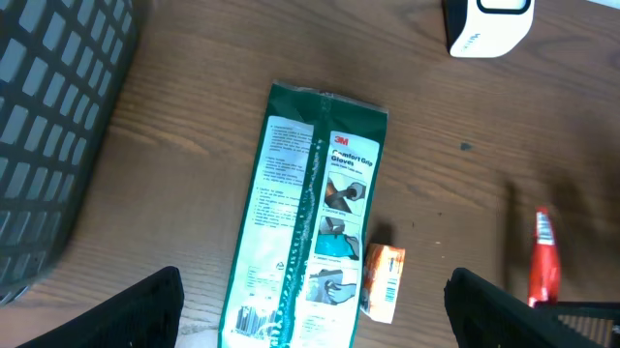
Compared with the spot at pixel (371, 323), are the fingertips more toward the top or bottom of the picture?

Top.

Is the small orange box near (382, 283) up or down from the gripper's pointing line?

Down.

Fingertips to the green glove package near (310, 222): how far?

22.5 cm.

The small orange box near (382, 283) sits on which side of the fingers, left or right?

Right.

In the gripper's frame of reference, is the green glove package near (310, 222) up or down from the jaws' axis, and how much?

Down 11.3 cm.

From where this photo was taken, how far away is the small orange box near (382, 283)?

31.7 cm.

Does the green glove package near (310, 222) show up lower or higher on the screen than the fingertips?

Higher.

